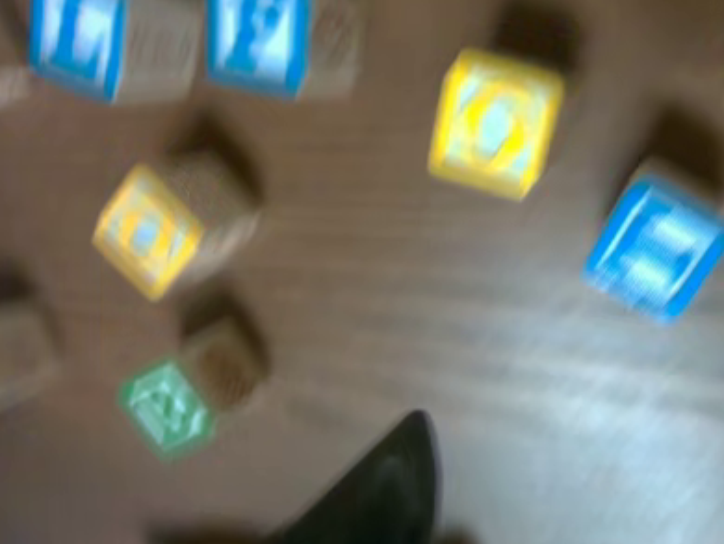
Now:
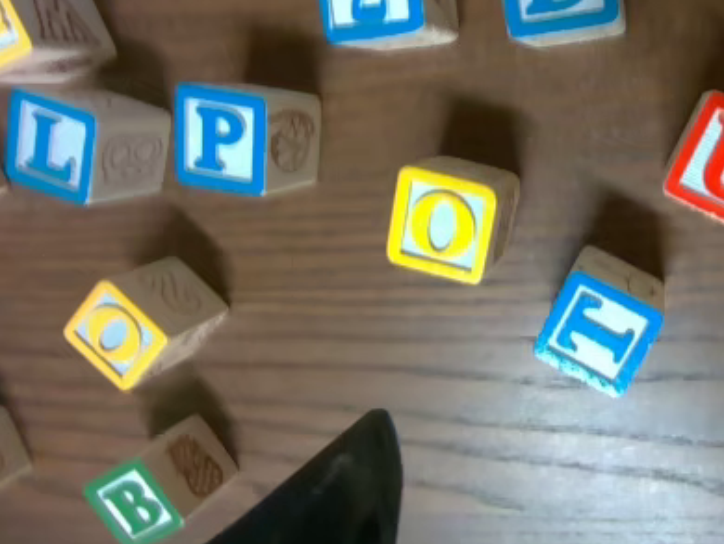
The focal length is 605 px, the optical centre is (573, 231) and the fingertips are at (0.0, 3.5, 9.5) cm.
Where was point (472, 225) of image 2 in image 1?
[525, 129]
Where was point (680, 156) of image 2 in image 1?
out of view
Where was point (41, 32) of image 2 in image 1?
out of view
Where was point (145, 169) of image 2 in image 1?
[175, 63]
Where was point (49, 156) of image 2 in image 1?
[73, 51]
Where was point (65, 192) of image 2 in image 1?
[91, 89]
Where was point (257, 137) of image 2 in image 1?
[300, 19]
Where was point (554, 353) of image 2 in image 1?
[604, 274]
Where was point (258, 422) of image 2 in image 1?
[292, 335]
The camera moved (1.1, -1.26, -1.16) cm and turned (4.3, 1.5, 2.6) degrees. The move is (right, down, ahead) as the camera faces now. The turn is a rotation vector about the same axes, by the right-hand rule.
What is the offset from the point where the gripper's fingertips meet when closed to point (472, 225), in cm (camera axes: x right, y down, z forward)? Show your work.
Match in image 1: (525, 129)
Lens distortion: small
Without the rotation = (525, 129) rotated by (-4.3, -1.5, -2.6) degrees = (506, 178)
Disparity in y = 178 - 225 = -47 px
Pixels from centre = 178 - 231 = -53 px
Depth = (focal length · move down - pixels from centre · move ahead) / disparity = (605 · (-1.26) - (-53) · (-1.16)) / (-47) = (-762.3 - 61.48) / (-47) = -823.78 / (-47) = 17.5 cm
Right of the camera = (x - centre x) · depth / focal length = (472 - 573) · 17.5 / 605 = -2.9 cm
Down from the camera = (y - centre y) · depth / focal length = (225 - 231) · 17.5 / 605 = -0.2 cm
Offset = (right, down, depth) - fingertips = (-2.9, -0.2, 17.5) - (0.0, 3.5, 9.5) = (-2.9, -3.7, 8.0) cm
If I closed now, would that point be between the fingertips? no
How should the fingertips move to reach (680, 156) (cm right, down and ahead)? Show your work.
Match in image 1: out of view, so can't triangulate
Depth by eye ≈ 16.1 cm
Right of the camera = (x - centre x) · depth / focal length = (680 - 573) · 16.1 / 605 = 2.8 cm
Down from the camera = (y - centre y) · depth / focal length = (156 - 231) · 16.1 / 605 = -2.0 cm
Offset = (right, down, depth) - fingertips = (2.8, -2.0, 16.1) - (0.0, 3.5, 9.5) = (2.8, -5.5, 6.6) cm
If I closed now, would that point be between the fingertips? no
